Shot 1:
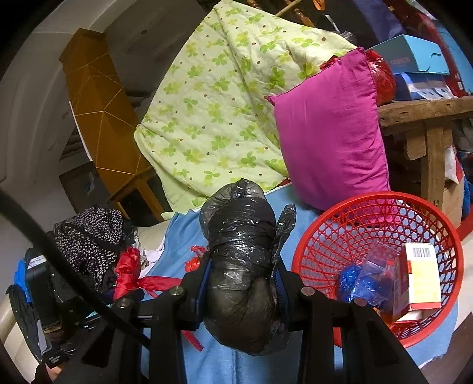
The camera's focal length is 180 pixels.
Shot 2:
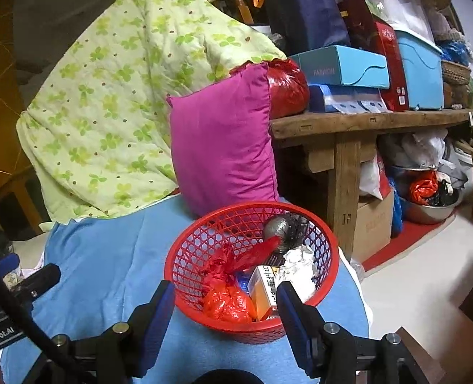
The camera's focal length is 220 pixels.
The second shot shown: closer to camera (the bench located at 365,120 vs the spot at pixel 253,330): spot at pixel 253,330
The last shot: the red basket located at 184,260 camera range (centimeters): 33.1
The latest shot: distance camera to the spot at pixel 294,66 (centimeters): 47.0
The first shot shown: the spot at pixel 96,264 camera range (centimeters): 64.7
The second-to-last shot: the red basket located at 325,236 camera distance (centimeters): 26.4
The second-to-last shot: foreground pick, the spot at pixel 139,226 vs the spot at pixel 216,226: spot at pixel 216,226
